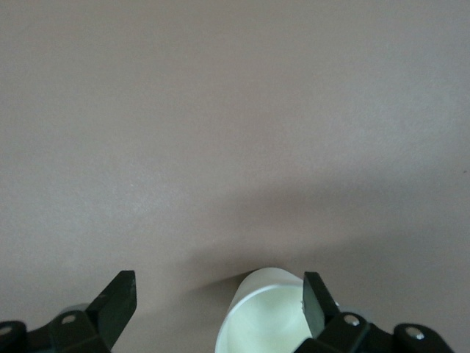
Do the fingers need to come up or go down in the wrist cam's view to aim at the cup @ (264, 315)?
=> Down
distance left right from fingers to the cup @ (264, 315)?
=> Right 3.2 centimetres
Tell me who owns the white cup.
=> The photo doesn't show who owns the cup, so I can't tell.
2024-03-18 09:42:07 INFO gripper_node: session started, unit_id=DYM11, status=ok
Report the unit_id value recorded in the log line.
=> The unit_id in the log line is DYM11.
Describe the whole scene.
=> A plain greyish surface fills most of the view. At the bottom, a white cup-like object with a pale interior sits between two black gripper fingers, partly cut off by the edge of the photo. Soft shadows fall on the surface around it.
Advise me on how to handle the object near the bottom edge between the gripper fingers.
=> Grip it gently by the sides.
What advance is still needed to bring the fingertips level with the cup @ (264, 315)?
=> 6.1 centimetres
